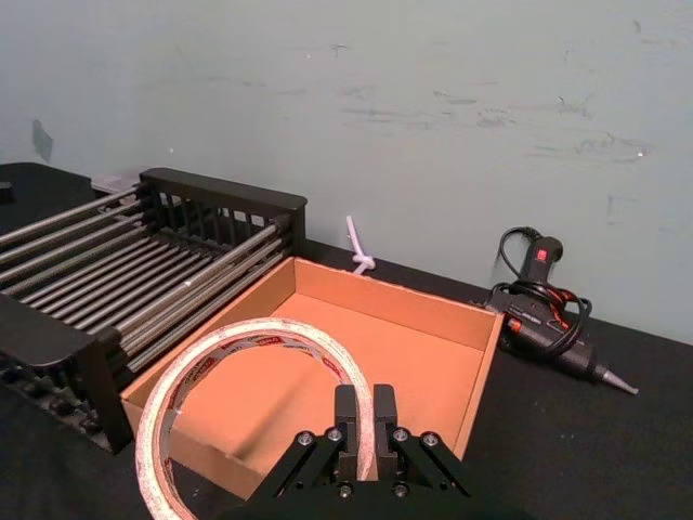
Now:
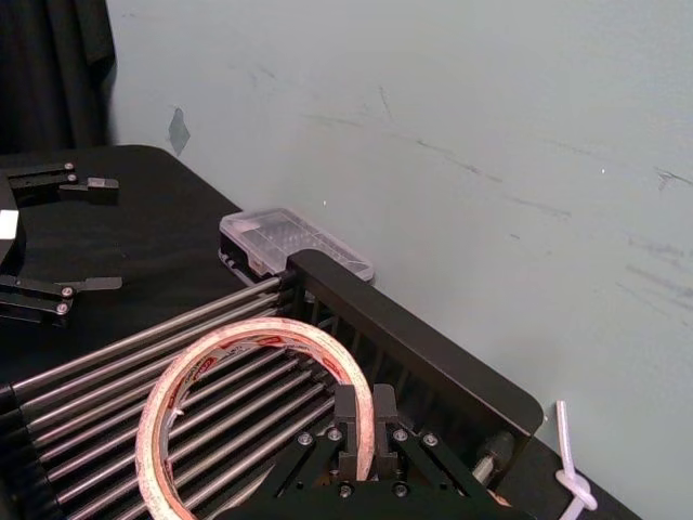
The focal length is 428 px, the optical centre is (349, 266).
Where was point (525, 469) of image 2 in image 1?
[335, 263]
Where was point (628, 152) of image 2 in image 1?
[315, 40]
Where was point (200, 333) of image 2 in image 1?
[85, 227]
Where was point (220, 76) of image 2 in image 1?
[62, 79]
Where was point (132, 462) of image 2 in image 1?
[55, 308]
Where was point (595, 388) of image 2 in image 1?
[359, 197]
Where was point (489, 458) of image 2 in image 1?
[273, 225]
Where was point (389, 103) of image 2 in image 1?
[186, 57]
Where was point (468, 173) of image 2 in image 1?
[247, 87]
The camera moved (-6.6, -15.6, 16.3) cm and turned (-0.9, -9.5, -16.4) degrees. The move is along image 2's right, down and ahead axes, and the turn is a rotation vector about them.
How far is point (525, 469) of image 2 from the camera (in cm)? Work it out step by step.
Match in image 1: (335, 263)
Lens distortion: small
Corrected for the turn = (335, 263) rotated by (0.9, 9.5, 16.4) degrees = (408, 263)
Shift in y = 263 - 469 = -206 px
Pixels from centre = 263 - 266 = -3 px
Depth = (focal length * move down - pixels from centre * move ahead) / shift = (428 * (-15.6) - (-3) * 16.3) / (-206) = (-6676.8 - (-48.9)) / (-206) = -6627.9 / (-206) = 32.2 cm
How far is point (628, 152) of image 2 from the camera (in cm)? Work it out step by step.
Match in image 1: (315, 40)
Lens distortion: small
Corrected for the turn = (315, 40) rotated by (0.9, 9.5, 16.4) degrees = (453, 38)
Shift in x = 453 - 628 = -175 px
Pixels from centre = 453 - 349 = 104 px
Depth = (focal length * move right - pixels from centre * move ahead) / shift = (428 * (-6.6) - 104 * 16.3) / (-175) = (-2824.8 - 1695.2) / (-175) = -4520 / (-175) = 25.8 cm
